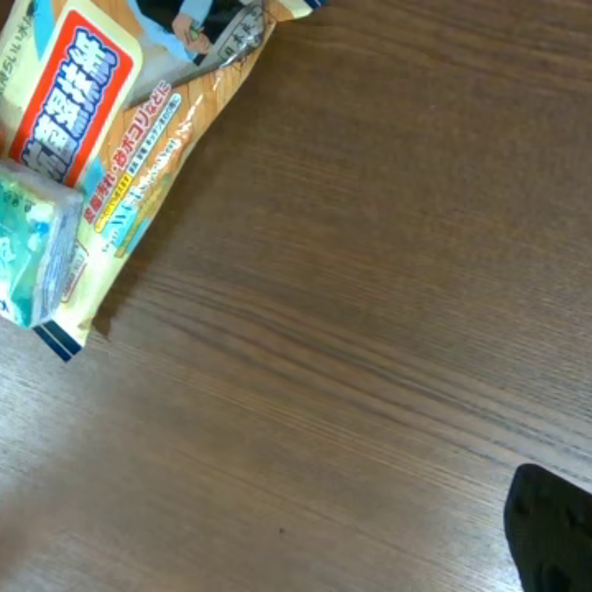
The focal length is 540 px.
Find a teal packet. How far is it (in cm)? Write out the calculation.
Location: (25, 206)
Edges: (9, 317), (31, 171)
Size in the image = sqrt((31 - 9)^2 + (317 - 171)^2) = 148 px
True size: about 7.4 cm
Depth = focal length * true size / size in the image = 540 * 7.4 / 148 = 27.0 cm
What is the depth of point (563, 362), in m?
0.244
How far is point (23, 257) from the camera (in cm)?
25.7
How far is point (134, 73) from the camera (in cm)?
24.0
